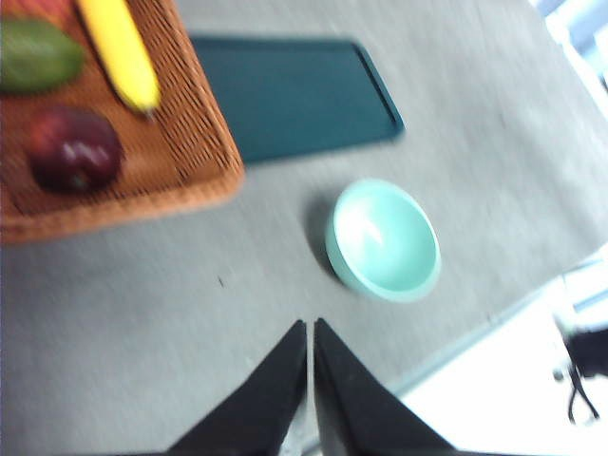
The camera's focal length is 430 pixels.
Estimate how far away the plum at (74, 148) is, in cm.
31.5
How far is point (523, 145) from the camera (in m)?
0.699
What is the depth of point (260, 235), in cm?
41.6
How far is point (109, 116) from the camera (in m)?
0.382
